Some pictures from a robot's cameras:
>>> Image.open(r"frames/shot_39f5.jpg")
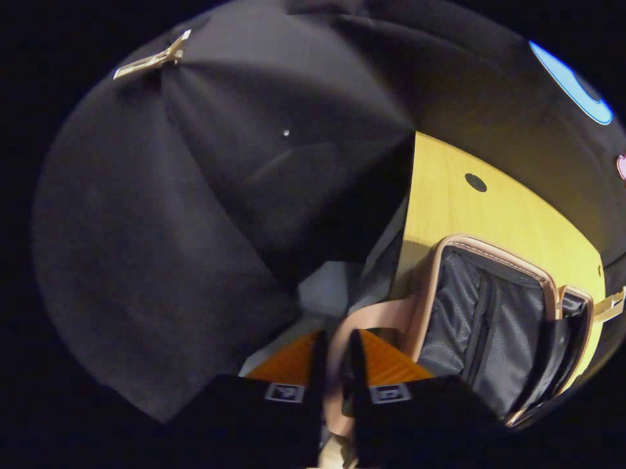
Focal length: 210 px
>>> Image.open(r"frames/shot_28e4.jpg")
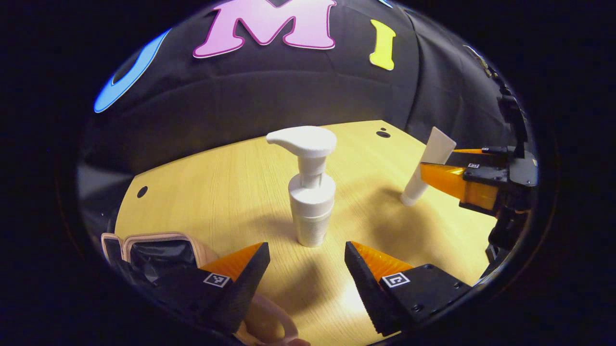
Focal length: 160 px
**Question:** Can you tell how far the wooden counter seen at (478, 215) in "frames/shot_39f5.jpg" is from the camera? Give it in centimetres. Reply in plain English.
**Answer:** The depth is 28.1 cm.

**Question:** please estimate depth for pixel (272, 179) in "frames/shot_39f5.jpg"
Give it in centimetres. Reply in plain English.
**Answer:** Roughly 39.1 cm.

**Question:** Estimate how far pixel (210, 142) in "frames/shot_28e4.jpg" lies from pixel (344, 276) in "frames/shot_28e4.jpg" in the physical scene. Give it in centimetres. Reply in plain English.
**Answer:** I get 51.9 cm.

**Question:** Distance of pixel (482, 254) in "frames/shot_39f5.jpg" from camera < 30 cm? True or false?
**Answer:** true

